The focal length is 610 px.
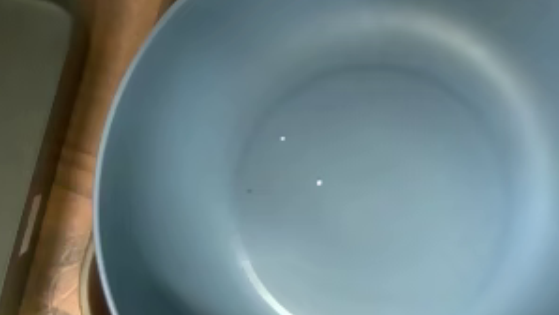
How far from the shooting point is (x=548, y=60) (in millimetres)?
229

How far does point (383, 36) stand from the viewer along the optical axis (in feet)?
0.808

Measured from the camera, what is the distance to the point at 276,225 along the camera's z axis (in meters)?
0.247

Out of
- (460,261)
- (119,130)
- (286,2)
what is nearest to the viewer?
(119,130)

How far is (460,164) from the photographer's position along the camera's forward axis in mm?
251

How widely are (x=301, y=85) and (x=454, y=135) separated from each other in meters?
0.067

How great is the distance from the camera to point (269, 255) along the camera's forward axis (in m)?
0.247

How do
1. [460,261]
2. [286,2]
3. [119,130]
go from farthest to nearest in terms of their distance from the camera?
[460,261] → [286,2] → [119,130]

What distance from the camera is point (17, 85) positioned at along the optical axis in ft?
0.814

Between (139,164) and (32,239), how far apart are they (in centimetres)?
6.3

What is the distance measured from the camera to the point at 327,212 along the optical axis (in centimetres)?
24.8

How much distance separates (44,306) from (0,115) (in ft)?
0.255

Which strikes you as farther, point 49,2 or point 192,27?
point 49,2

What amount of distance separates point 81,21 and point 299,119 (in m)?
0.092

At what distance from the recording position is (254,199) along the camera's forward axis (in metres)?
0.247

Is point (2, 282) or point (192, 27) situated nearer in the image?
point (192, 27)

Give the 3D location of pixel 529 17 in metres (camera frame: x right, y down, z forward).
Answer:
(0.093, -0.052, 0.225)

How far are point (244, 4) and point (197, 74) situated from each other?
2.9 cm

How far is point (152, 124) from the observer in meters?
0.217

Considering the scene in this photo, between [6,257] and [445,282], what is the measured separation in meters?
0.178

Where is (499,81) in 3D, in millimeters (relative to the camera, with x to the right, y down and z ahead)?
(90, -31, 244)

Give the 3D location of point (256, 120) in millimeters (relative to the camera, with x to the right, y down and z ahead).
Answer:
(-9, -14, 246)

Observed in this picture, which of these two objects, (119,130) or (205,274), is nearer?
(119,130)
